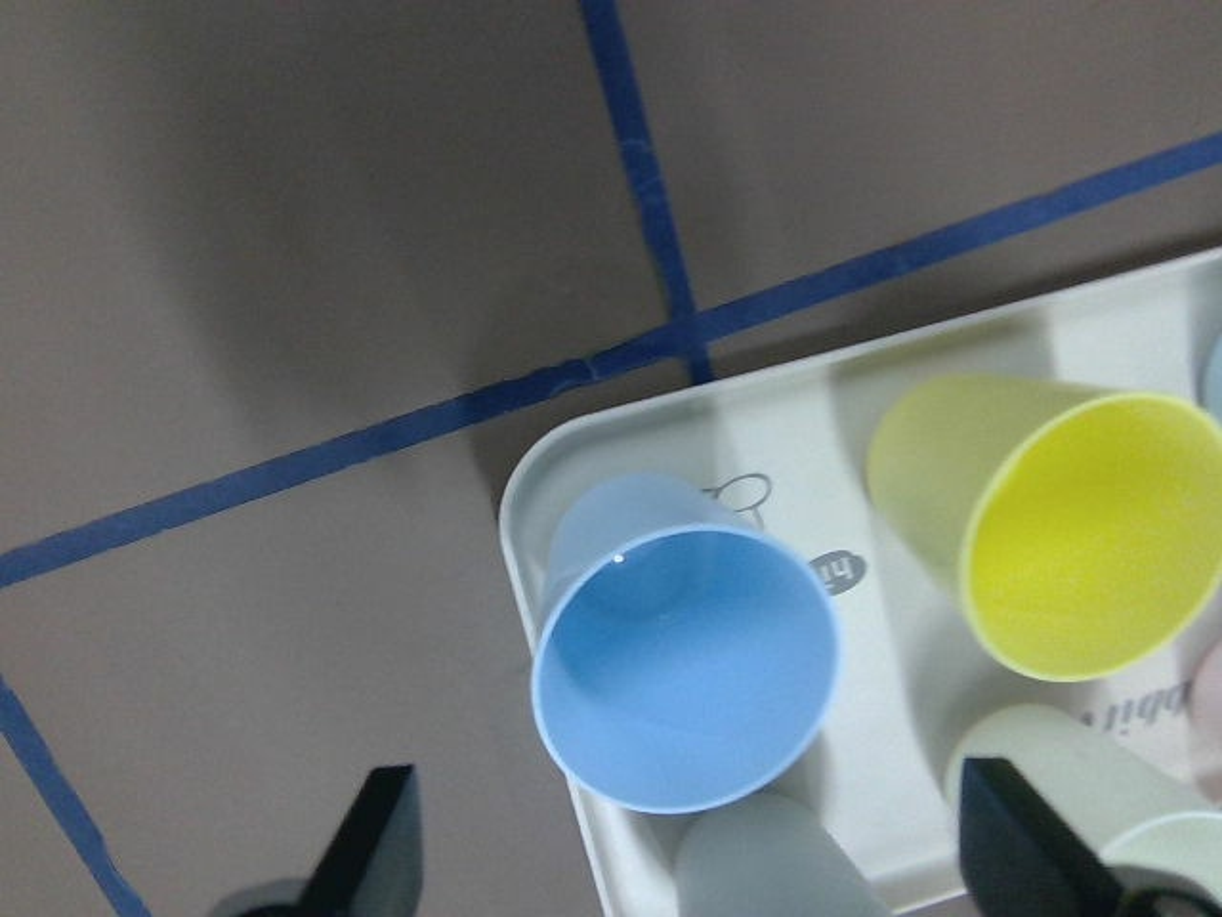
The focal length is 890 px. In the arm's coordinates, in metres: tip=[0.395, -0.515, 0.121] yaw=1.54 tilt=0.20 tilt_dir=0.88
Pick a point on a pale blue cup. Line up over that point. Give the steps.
Pale blue cup: pixel (690, 650)
Where the gripper would land: (594, 550)
Gap right in the image: about 0.025 m
Gap up in the image: about -0.023 m
Image right, in the arm's axes = (cos(yaw), sin(yaw)) = (cos(1.54), sin(1.54)) = (0.031, 1.000)
Image up, in the arm's axes = (-sin(yaw), cos(yaw)) = (-1.000, 0.031)
Move = gap right * image right + gap up * image up = 0.025 * (0.031, 1.000) + (-0.023) * (-1.000, 0.031) = (0.024, 0.024) m
Goal = tip + move = (0.395, -0.515) + (0.024, 0.024) = (0.419, -0.491) m
Distance to move = sqrt(0.024^2 + 0.024^2) = 0.034 m
Lined up already (within 0.02 m)? 0.034 >= 0.02, so no
